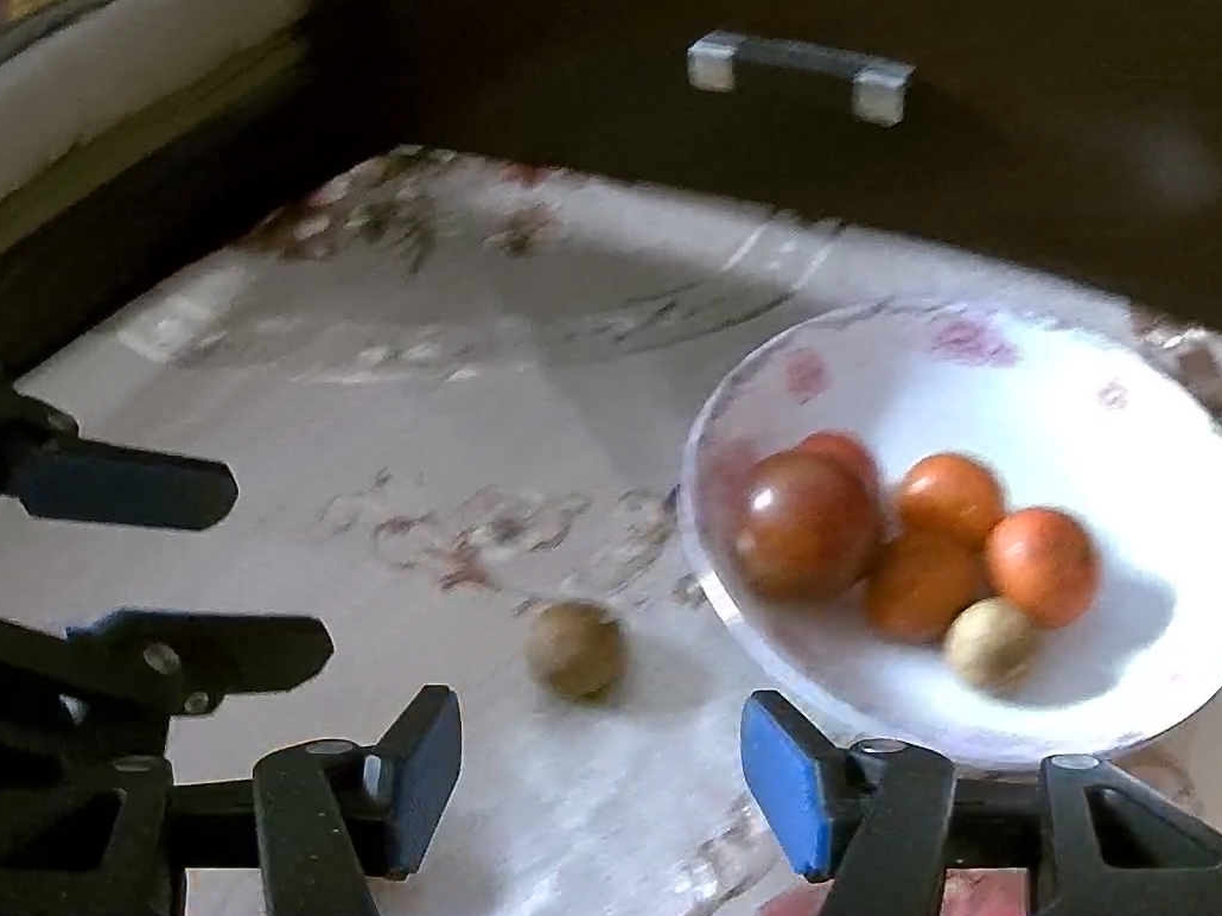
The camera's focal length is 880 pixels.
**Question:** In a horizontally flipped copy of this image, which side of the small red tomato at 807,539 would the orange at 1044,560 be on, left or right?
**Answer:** Left.

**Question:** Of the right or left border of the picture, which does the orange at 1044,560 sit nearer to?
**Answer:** Right.

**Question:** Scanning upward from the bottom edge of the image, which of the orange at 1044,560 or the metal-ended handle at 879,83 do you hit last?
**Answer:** The metal-ended handle.

